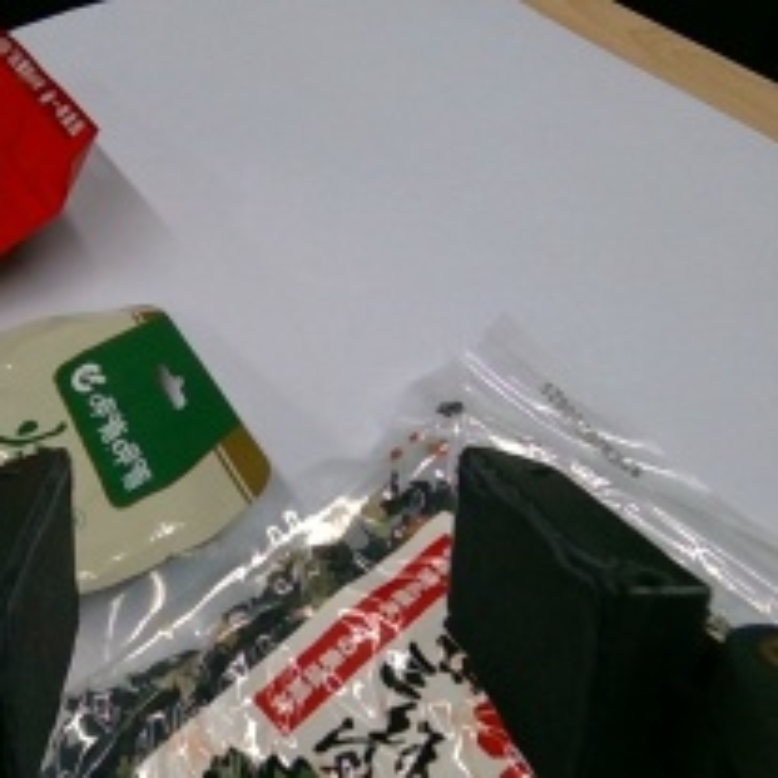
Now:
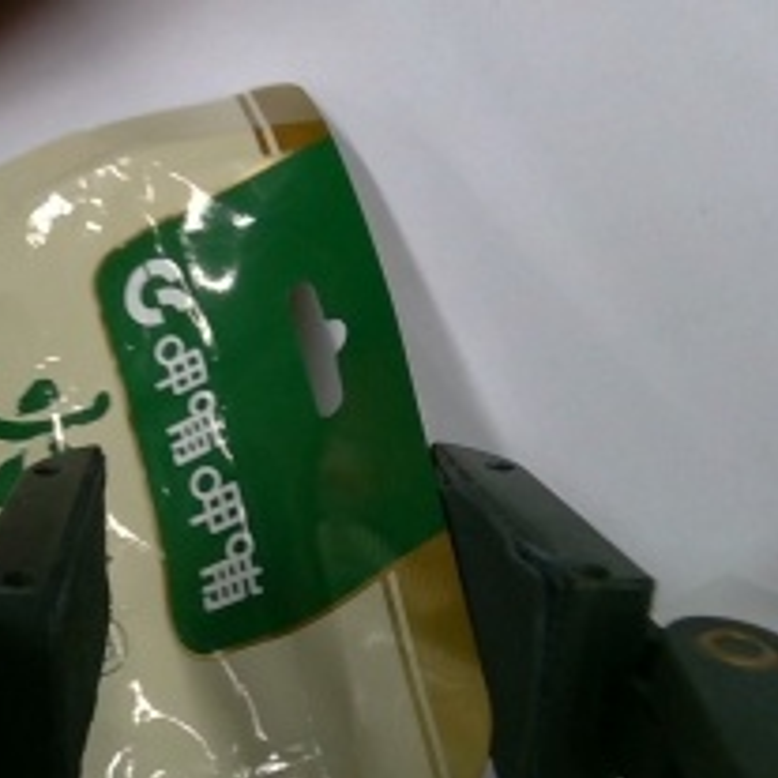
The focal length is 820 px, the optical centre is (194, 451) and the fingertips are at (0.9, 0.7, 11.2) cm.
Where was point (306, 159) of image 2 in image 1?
[158, 324]
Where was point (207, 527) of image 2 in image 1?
[123, 462]
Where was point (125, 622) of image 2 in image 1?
[84, 508]
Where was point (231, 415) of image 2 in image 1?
[130, 419]
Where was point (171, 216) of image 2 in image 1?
[93, 347]
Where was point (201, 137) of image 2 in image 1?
[105, 320]
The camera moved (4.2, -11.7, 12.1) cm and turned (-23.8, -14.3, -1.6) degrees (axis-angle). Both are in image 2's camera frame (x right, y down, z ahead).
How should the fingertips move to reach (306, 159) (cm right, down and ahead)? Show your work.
In image 1: (158, 324)
Lens distortion: small
With the camera's turn undone = (158, 324) rotated by (23.8, 14.3, 1.6) degrees = (390, -82)
Disparity in y = -82 - 159 = -241 px
Pixels from centre = -82 - 451 = -533 px
Depth = (focal length × move down - pixels from centre × move ahead) / disparity = (820 × (-11.7) - (-533) × 12.1) / (-241) = (-9594 - (-6449.3)) / (-241) = -3144.7 / (-241) = 13.0 cm
Right of the camera = (x - centre x) × depth / focal length = (306 - 194) × 13.0 / 820 = 1.8 cm
Down from the camera = (y - centre y) × depth / focal length = (159 - 451) × 13.0 / 820 = -4.6 cm
From the fingertips = (right, down, depth) - fingertips = (1.8, -4.6, 13.0) - (0.9, 0.7, 11.2) = (0.9, -5.3, 1.8) cm
Would the fingertips close on that exact spot? no
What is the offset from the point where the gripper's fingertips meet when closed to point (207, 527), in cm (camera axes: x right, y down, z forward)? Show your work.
In image 1: (123, 462)
Lens distortion: small
With the camera's turn undone = (123, 462) rotated by (23.8, 14.3, 1.6) degrees = (340, 100)
Disparity in y = 100 - 527 = -427 px
Pixels from centre = 100 - 451 = -351 px
Depth = (focal length × move down - pixels from centre × move ahead) / disparity = (820 × (-11.7) - (-351) × 12.1) / (-427) = (-9594 - (-4247.1)) / (-427) = -5346.9 / (-427) = 12.5 cm
Right of the camera = (x - centre x) × depth / focal length = (207 - 194) × 12.5 / 820 = 0.2 cm
Down from the camera = (y - centre y) × depth / focal length = (527 - 451) × 12.5 / 820 = 1.2 cm
From the fingertips = (right, down, depth) - fingertips = (0.2, 1.2, 12.5) - (0.9, 0.7, 11.2) = (-0.7, 0.5, 1.3) cm
Would the fingertips close on that exact spot? maybe
